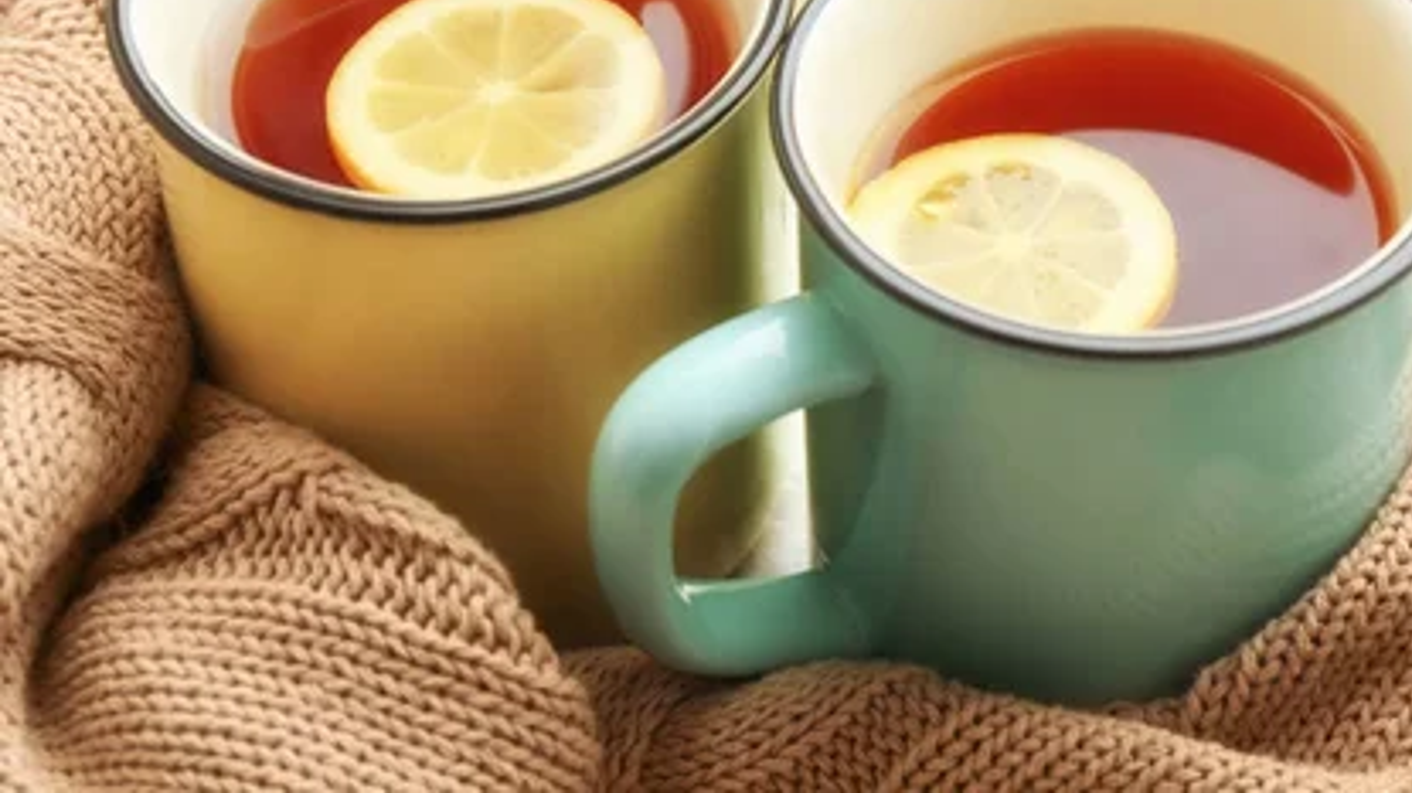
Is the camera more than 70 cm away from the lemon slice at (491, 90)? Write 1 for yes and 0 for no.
0
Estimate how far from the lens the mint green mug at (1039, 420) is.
42 cm
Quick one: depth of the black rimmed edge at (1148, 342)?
42 cm
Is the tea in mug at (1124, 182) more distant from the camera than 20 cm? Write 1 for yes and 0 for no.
1
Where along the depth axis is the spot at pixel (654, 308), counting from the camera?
46 cm
